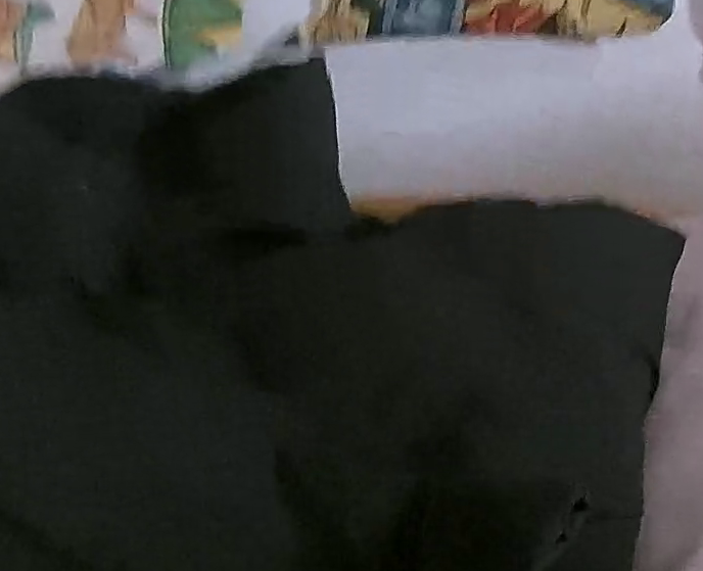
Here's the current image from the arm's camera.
Q: Determine whether the point at (413, 123) is positioned at a distance of less than 18 cm from the camera.
A: No.
Q: How much more distant from the viewpoint is the point at (219, 207) than the point at (255, 362)? Use a full sentence.
A: The depth of the point at (219, 207) exceeds that of the point at (255, 362) by 8.6 cm.
Q: How far is the point at (352, 378) from the point at (413, 123)? Use a full sentence.
A: The direct distance between the point at (352, 378) and the point at (413, 123) works out to 26.2 cm.
Q: How much more depth does the point at (214, 34) have than the point at (352, 378)? Use a full sentence.
A: Relative to the camera, the point at (214, 34) is deeper than the point at (352, 378) by 23.4 cm.
Q: Find the depth of the point at (163, 249). Use a full sentence.
A: From the lens, the point at (163, 249) is about 26.9 cm away.
Q: Tell me the distance from the viewpoint to the point at (14, 245). Use a full sentence.
A: The distance between the lens and the point at (14, 245) is 29.4 cm.
